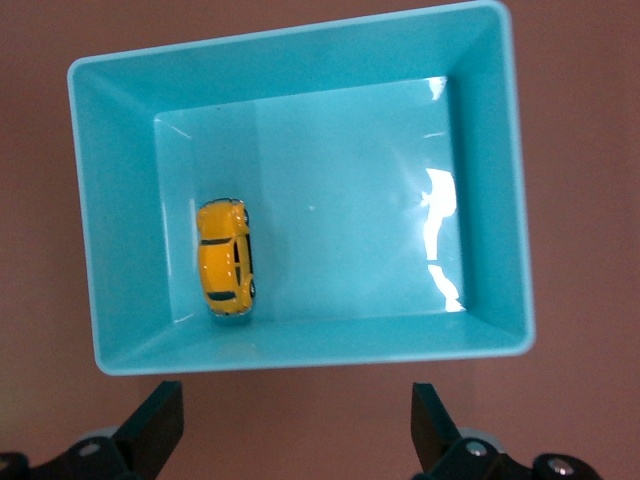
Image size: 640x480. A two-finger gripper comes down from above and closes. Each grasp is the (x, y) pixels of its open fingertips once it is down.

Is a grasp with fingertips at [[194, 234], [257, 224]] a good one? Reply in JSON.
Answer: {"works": true}

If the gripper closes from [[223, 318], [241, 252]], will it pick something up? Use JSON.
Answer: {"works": false, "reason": "finger_hits_object"}

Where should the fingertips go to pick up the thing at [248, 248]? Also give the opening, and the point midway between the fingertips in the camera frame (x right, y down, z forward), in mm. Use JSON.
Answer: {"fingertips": [[187, 275], [274, 263]], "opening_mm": 87, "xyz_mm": [-88, 24, 369]}

